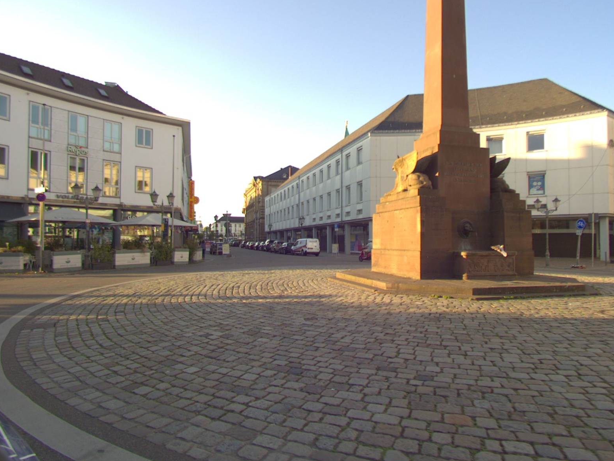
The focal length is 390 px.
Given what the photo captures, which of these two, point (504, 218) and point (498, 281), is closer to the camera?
point (498, 281)

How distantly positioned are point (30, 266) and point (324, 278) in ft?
51.5

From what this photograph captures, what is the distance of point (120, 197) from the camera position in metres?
29.7

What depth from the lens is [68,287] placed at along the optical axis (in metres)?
12.7

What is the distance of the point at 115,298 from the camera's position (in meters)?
10.2

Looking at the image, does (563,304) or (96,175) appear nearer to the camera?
(563,304)

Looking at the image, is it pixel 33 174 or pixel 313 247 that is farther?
pixel 313 247

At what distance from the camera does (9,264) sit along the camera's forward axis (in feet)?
61.6

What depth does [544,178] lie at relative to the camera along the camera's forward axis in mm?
33633

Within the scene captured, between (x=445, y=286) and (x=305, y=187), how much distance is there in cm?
5155

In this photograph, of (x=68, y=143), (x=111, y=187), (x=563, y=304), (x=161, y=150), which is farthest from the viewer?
(x=161, y=150)

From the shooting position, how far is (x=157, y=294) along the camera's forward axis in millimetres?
10810

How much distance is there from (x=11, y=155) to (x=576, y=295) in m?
29.4

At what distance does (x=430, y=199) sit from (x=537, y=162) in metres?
29.0

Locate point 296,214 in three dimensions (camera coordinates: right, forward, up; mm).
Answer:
(-1824, 64918, 2562)

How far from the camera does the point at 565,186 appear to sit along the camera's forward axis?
32.4 metres

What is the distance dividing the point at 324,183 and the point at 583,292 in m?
42.3

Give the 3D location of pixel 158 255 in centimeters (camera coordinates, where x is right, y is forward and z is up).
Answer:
(-874, 2312, -141)

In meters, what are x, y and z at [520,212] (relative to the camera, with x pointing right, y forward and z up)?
(5.91, 10.86, 0.48)

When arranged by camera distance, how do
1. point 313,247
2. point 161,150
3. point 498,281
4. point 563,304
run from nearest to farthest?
point 563,304
point 498,281
point 161,150
point 313,247

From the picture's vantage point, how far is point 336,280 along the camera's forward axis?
12.0 m

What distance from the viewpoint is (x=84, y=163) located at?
92.2 feet

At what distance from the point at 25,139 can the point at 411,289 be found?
87.6ft
